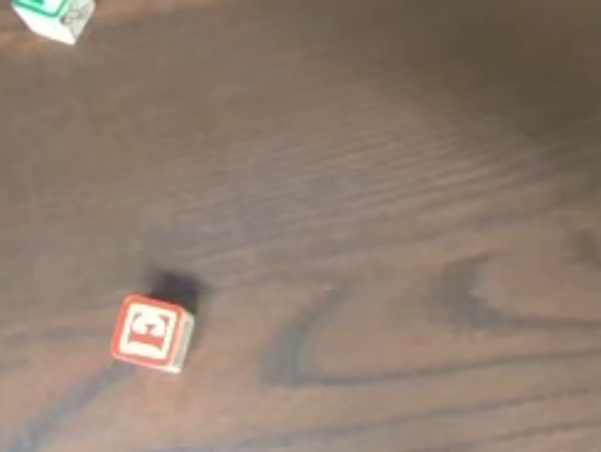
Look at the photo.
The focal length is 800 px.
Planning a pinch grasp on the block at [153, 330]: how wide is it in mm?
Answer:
Close to 35 mm.
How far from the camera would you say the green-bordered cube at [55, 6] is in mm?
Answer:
Roughly 440 mm from the viewpoint.
